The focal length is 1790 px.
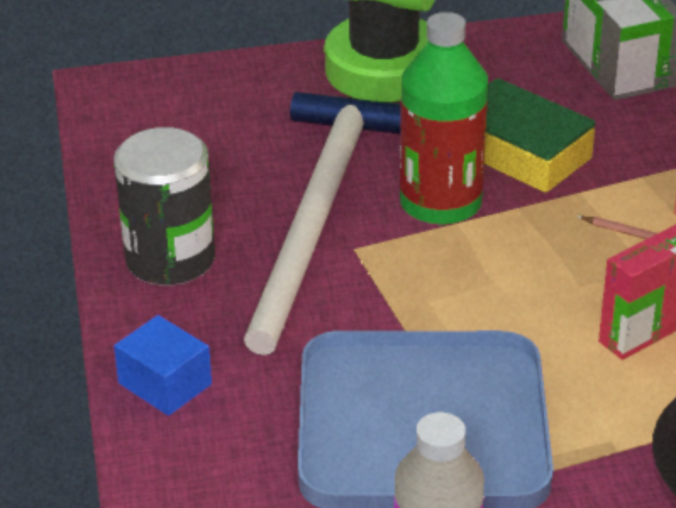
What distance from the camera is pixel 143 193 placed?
138.2 centimetres

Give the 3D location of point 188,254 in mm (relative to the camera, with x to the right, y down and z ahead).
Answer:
(-119, 1, 1424)

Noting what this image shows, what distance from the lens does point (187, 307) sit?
142.2cm

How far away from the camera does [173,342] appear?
132.9 cm

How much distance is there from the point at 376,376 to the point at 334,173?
9.33 inches

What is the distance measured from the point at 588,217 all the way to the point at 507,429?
0.260 metres

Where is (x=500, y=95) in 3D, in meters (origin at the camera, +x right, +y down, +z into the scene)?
(0.143, -0.139, 1.579)

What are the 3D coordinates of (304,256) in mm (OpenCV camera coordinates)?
(-27, 2, 1438)

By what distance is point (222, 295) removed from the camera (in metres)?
1.433

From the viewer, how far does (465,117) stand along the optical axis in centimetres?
143.9

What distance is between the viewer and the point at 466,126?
1.445 meters

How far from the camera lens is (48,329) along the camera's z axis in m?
2.323

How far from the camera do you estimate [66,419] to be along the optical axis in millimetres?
2192

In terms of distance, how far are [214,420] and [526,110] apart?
428mm

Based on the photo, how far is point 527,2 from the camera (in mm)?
2943
